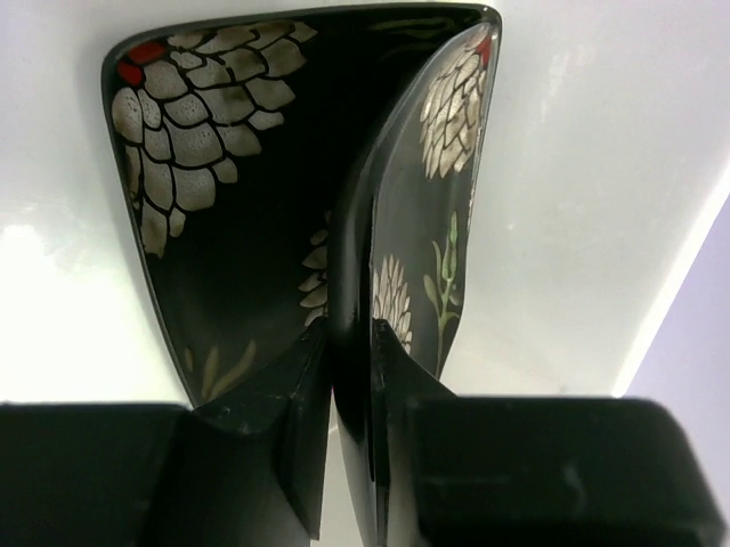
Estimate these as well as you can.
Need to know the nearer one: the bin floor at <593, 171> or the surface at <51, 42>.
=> the surface at <51, 42>
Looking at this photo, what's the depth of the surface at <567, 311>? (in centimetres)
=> 25.8 cm
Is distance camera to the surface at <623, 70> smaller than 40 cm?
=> yes
